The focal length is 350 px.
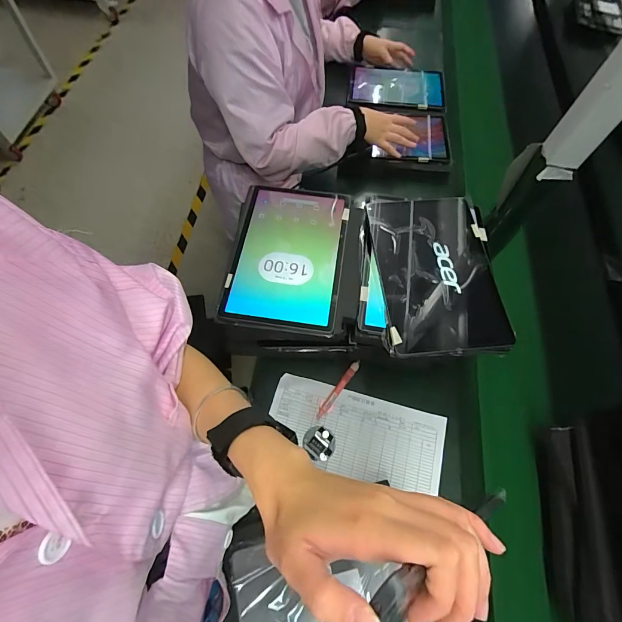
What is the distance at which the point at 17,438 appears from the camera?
173 mm

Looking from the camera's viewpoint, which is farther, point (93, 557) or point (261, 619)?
point (261, 619)

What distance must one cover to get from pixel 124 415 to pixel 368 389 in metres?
0.453

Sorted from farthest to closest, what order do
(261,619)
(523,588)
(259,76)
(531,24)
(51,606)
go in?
(531,24), (259,76), (523,588), (261,619), (51,606)

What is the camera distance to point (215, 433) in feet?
0.921

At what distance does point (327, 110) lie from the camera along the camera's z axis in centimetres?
76.0

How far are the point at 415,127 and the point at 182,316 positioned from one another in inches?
30.23

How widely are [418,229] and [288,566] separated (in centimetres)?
48.1

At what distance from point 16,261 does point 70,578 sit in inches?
7.28

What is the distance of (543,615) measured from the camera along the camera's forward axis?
1.683 ft

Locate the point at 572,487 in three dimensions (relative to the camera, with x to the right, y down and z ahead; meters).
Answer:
(0.367, 0.248, 0.492)

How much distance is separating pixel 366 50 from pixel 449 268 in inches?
34.90

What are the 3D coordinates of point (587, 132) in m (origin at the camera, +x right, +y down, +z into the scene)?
(0.332, -0.215, 0.422)

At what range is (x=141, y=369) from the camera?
0.263m

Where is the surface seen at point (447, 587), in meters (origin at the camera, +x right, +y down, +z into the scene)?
(0.063, 0.128, 0.162)

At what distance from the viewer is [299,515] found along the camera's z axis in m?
0.208

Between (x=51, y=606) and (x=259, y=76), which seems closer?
(x=51, y=606)

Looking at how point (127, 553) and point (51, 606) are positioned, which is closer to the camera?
point (51, 606)

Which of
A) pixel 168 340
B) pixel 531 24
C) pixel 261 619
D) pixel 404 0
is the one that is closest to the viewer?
pixel 168 340

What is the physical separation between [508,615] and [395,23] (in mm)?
1641

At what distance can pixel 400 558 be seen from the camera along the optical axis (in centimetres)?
17.1

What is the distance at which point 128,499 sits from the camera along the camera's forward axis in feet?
0.760

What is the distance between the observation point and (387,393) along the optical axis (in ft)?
2.035
